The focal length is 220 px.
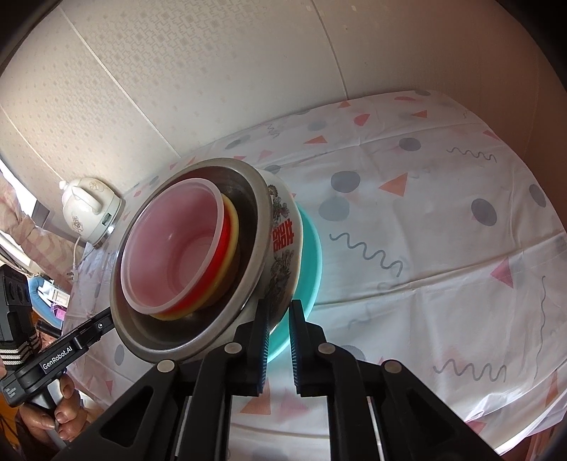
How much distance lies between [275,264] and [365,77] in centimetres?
41.7

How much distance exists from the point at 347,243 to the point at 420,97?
0.321 m

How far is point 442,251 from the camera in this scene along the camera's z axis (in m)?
0.140

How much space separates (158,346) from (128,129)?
481 millimetres

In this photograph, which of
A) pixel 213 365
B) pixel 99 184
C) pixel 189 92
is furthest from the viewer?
pixel 99 184

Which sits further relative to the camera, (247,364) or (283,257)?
(283,257)

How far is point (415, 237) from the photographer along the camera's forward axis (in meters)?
0.156

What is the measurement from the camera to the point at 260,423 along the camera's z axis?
0.413ft

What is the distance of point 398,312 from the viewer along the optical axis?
13.5 centimetres

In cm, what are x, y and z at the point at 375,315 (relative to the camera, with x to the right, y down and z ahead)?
(6.9, 4.9, 14.1)

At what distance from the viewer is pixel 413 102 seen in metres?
0.246

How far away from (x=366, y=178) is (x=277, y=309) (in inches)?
6.44

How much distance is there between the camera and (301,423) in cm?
11.8

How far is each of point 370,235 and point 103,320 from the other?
0.251 m

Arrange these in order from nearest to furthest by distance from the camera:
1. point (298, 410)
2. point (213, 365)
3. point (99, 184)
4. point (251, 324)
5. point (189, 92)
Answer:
point (213, 365) < point (251, 324) < point (298, 410) < point (189, 92) < point (99, 184)

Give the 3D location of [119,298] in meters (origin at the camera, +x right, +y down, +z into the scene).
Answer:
(-0.145, 0.046, 0.155)

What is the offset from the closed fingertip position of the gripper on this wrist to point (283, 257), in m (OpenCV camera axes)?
(0.001, -0.030, 0.001)

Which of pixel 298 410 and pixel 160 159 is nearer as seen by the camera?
pixel 298 410

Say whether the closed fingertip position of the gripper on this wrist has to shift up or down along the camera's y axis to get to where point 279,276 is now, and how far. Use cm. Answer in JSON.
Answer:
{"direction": "up", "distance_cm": 1.9}

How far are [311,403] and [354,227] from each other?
147mm

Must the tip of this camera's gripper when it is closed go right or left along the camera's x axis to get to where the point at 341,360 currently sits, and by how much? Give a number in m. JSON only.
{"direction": "right", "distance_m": 0.021}

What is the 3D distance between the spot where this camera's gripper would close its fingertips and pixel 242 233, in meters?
0.056

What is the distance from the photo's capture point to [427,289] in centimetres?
13.2

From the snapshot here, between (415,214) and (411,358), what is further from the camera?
(415,214)

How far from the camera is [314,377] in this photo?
6.7cm

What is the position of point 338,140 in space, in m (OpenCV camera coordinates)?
(0.077, -0.139, 0.254)

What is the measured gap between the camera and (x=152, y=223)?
17.7 centimetres
